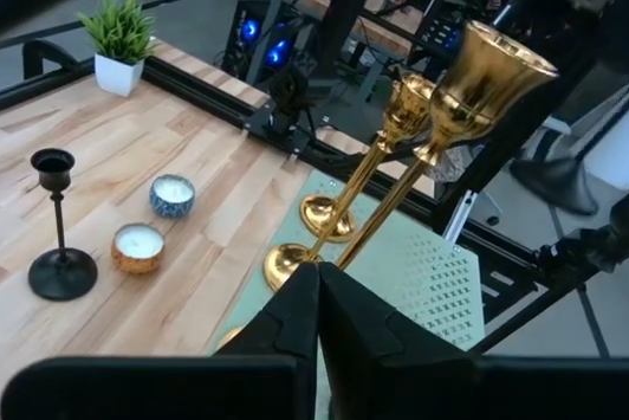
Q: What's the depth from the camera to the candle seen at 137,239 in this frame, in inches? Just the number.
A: 19.1
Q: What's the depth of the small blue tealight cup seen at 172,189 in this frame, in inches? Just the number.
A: 22.1
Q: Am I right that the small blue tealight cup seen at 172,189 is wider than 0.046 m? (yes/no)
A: Yes.
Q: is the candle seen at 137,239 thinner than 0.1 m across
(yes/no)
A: Yes.
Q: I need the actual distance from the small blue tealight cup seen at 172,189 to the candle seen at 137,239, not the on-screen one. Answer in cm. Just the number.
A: 10.5
